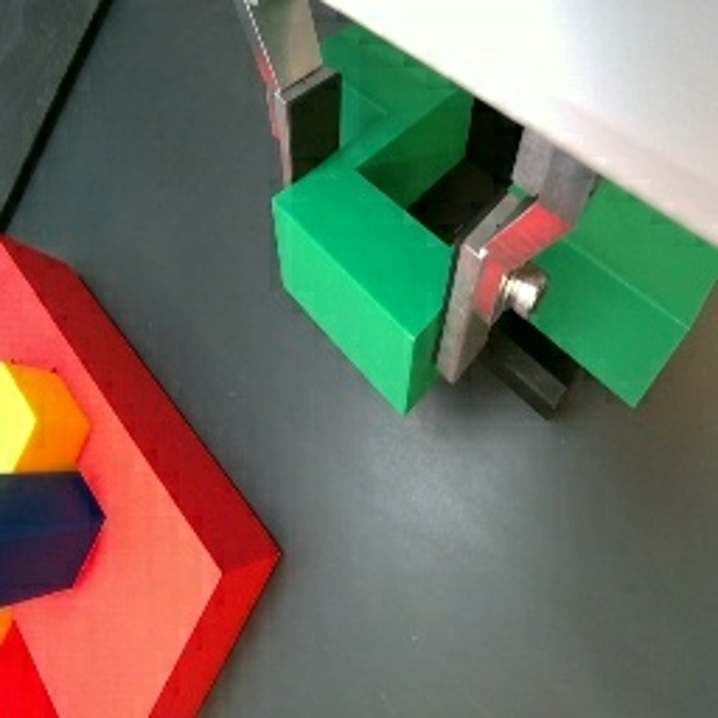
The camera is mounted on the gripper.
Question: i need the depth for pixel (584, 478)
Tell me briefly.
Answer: Looks like 0.186 metres.

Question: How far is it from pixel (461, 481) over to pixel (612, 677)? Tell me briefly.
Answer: ~0.081 metres

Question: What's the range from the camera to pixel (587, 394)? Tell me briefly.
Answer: That's 0.190 metres.

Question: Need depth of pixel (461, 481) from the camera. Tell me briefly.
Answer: 0.205 metres.

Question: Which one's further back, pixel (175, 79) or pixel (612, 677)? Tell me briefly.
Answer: Pixel (175, 79), by depth.

